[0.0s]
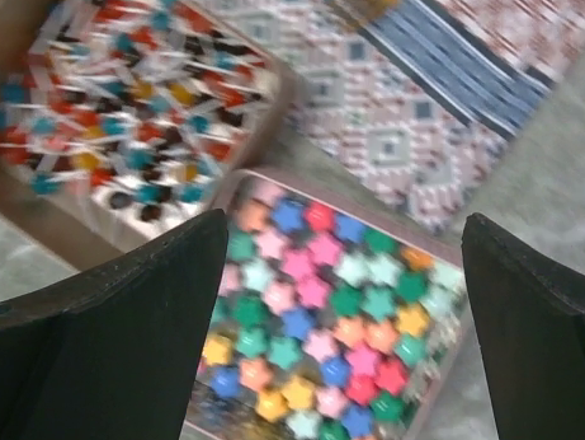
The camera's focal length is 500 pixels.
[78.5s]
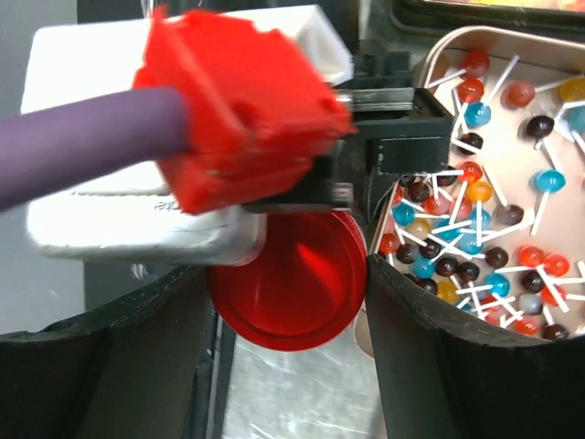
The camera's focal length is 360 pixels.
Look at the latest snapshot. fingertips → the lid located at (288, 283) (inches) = 0.5
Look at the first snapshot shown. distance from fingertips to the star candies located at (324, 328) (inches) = 8.8
